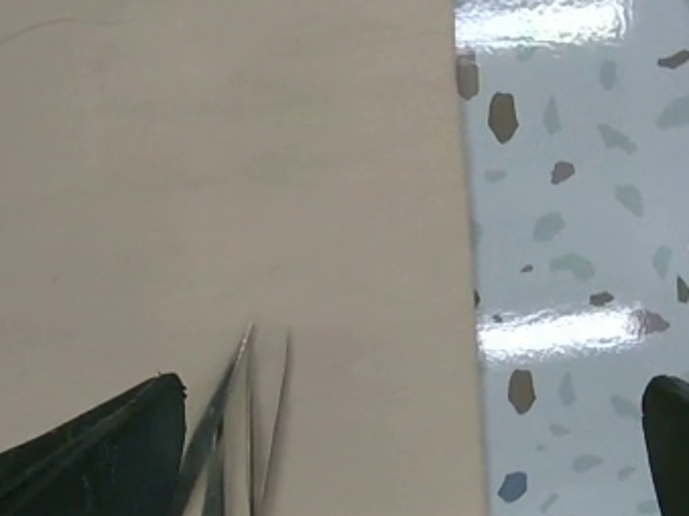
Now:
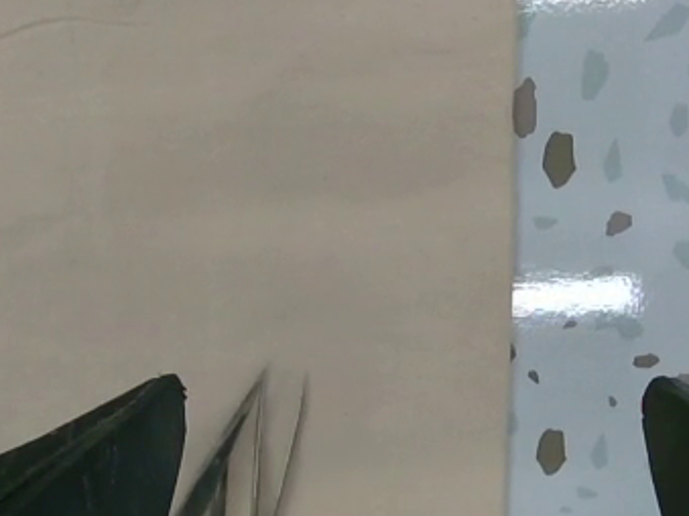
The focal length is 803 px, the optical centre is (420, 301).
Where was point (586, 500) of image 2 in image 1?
[559, 437]
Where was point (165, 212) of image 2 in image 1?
[155, 187]
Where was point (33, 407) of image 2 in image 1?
[45, 374]
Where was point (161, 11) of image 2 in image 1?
[142, 9]
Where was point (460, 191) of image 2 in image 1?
[415, 152]
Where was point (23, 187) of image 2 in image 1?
[29, 173]
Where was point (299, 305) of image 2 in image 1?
[279, 265]
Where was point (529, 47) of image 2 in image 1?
[466, 19]
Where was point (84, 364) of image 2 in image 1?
[89, 331]
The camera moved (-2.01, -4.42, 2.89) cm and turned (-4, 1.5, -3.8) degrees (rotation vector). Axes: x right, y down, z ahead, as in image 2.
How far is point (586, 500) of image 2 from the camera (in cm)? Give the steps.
Same point in image 1: (559, 437)
Lens distortion: small
Without the rotation = (559, 437) rotated by (4, -1.5, 3.8) degrees = (529, 388)
Shift in y = 388 - 500 = -112 px
Pixels from centre = 388 - 301 = 87 px
Depth = (focal length · move down - pixels from centre · move ahead) / shift = (803 · (-4.42) - 87 · 2.89) / (-112) = (-3549.26 - 251.43) / (-112) = -3800.69 / (-112) = 33.9 cm
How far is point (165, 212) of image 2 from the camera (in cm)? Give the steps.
Same point in image 1: (155, 187)
Lens distortion: small
Without the rotation = (155, 187) rotated by (4, -1.5, 3.8) degrees = (138, 109)
Shift in y = 109 - 212 = -103 px
Pixels from centre = 109 - 301 = -192 px
Depth = (focal length · move down - pixels from centre · move ahead) / shift = (803 · (-4.42) - (-192) · 2.89) / (-103) = (-3549.26 - (-554.88)) / (-103) = -2994.38 / (-103) = 29.1 cm
